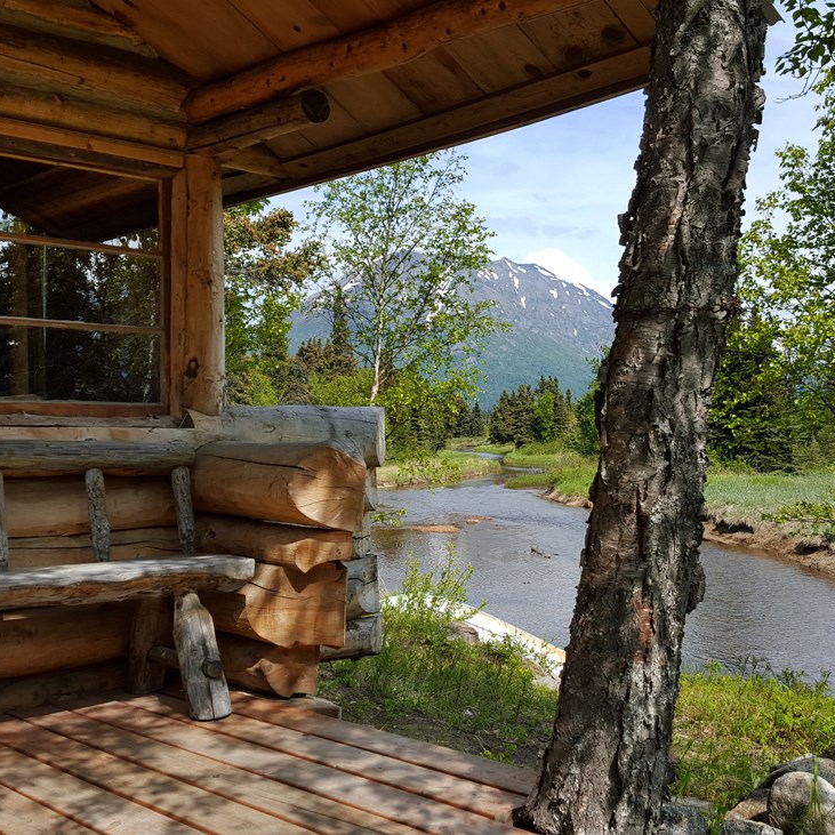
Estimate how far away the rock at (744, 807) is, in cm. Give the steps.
Edge pixels: (724, 816), (767, 816)
Real span ≈ 19.0 cm
Apparent span = 767 - 724 = 43 px
Focal length ≈ 950 px
Distance = focal length · real span / apparent span = 950 · 19.0 / 43 = 419.8 cm
